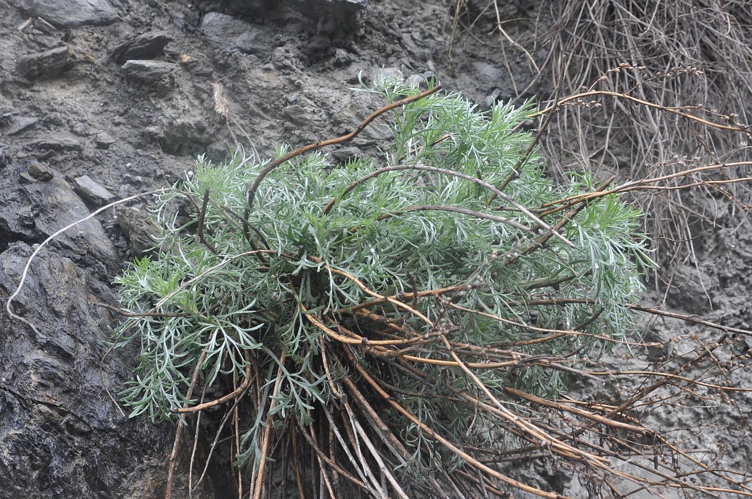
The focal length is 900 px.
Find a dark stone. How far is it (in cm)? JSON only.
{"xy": [232, 34], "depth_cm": 102.3}
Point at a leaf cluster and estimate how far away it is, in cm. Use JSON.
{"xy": [372, 260], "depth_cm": 71.1}
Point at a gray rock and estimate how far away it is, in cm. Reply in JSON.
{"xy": [142, 47], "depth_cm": 97.0}
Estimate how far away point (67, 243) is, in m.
0.818
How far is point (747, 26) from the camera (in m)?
1.082
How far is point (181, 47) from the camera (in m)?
1.001
